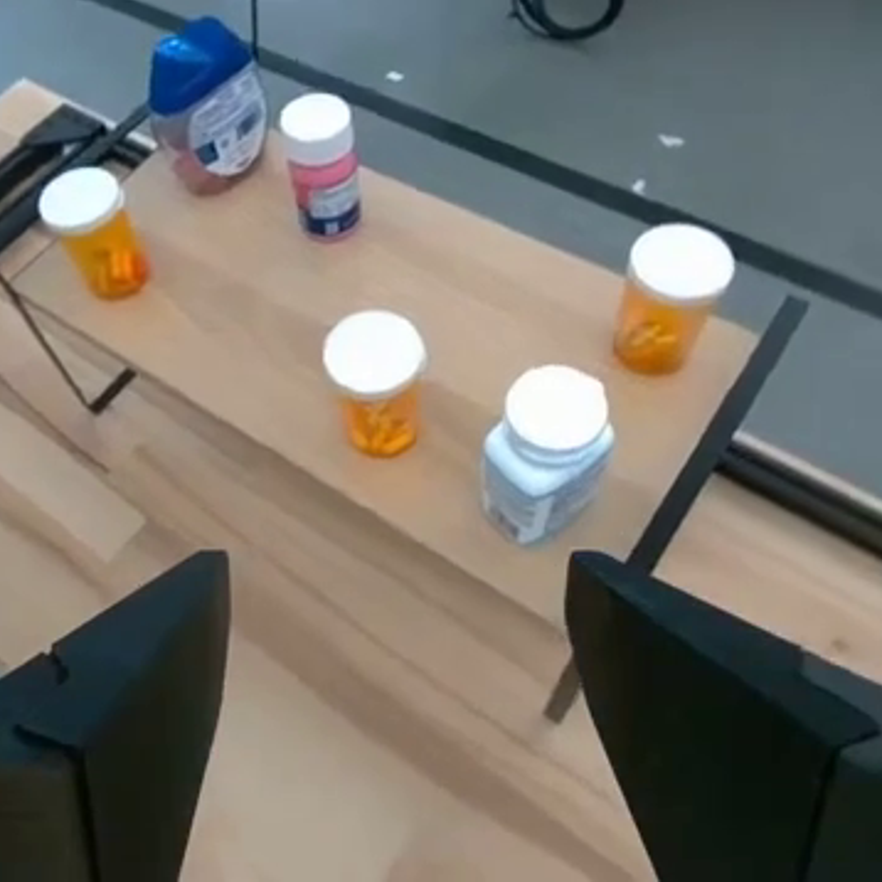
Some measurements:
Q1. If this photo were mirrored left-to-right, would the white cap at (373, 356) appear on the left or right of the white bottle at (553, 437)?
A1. right

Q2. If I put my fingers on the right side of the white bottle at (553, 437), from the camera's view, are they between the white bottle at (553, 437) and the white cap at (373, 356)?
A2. no

